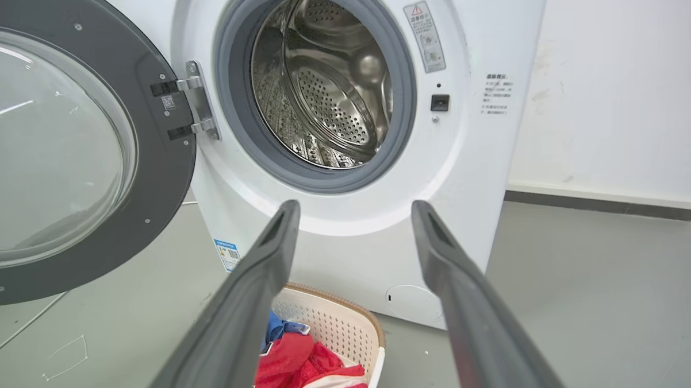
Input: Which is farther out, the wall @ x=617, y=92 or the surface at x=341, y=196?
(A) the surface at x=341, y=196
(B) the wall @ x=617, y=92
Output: B
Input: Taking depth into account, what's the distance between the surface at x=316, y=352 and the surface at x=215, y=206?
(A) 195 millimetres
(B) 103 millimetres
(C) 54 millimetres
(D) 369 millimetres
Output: D
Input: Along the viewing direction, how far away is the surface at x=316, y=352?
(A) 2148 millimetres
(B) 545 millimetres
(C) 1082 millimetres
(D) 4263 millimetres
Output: B
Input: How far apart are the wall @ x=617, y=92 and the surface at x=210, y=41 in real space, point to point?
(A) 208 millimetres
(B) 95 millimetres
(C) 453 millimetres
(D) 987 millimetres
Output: D
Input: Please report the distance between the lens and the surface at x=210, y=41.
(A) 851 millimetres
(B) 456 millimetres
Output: B
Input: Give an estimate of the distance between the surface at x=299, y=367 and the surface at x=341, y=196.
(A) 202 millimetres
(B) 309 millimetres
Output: B
